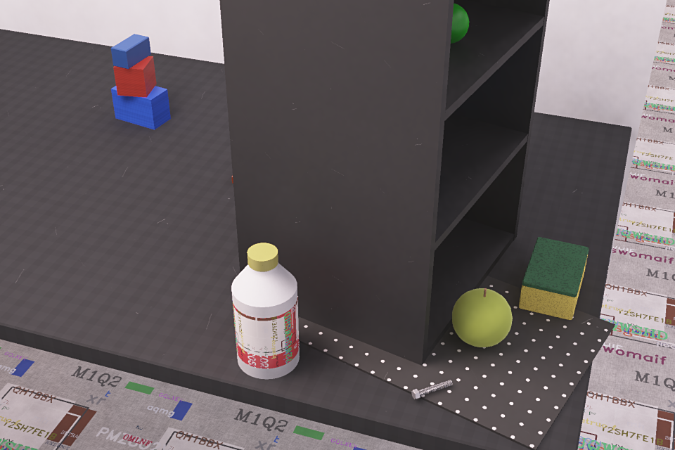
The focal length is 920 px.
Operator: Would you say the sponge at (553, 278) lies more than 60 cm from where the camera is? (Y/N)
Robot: Y
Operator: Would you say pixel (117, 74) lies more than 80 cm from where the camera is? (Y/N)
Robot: Y
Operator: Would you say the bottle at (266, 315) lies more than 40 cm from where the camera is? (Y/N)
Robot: Y
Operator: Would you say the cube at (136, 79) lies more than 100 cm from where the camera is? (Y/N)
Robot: Y
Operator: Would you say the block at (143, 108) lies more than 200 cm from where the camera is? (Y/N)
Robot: N
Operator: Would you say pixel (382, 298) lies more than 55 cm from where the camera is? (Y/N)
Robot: Y
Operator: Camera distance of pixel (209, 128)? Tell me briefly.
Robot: In camera coordinates, pixel (209, 128) has a depth of 139.6 cm.
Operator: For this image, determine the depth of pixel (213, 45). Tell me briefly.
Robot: Pixel (213, 45) is at a depth of 156.9 cm.
